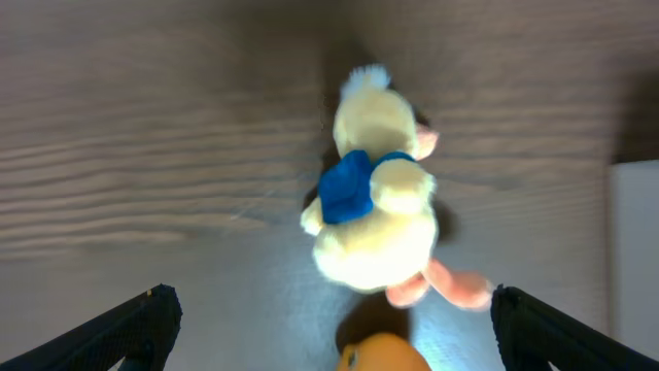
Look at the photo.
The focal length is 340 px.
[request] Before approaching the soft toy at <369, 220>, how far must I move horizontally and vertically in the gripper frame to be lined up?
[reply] right by 2.0 cm; down by 2.2 cm
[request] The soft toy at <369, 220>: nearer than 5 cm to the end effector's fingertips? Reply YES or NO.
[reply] NO
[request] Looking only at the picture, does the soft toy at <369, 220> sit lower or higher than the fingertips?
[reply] higher
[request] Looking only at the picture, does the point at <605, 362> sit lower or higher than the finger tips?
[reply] lower
